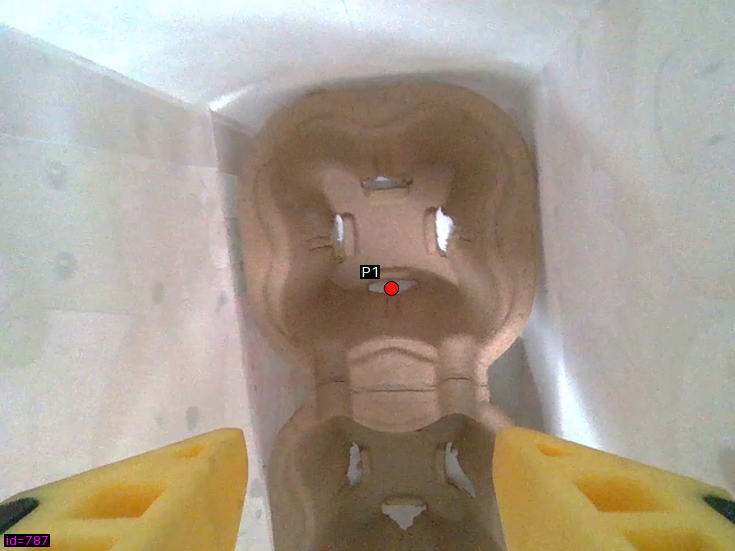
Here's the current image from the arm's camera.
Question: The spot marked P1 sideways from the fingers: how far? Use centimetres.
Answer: Right by 1.0 cm

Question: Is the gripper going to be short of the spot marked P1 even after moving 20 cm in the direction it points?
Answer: No

